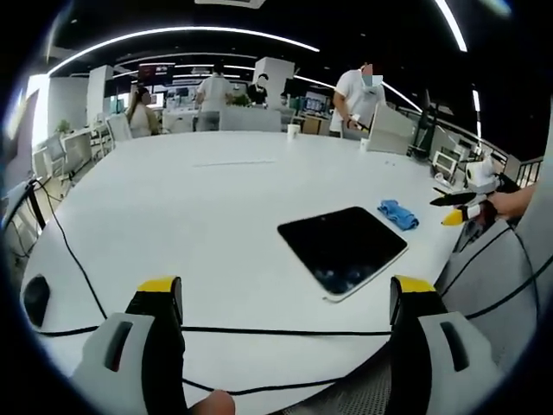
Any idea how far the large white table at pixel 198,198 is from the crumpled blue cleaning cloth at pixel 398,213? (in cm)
Around 51.3 cm, point to point.
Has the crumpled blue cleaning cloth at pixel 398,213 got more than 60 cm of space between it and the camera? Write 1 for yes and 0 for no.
0
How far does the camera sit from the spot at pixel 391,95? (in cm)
I'd say 401.7 cm.
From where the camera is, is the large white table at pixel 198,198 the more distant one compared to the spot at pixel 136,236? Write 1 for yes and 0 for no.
1
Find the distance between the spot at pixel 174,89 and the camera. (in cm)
Its depth is about 322.0 cm.
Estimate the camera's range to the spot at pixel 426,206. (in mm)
Roughly 579 mm.
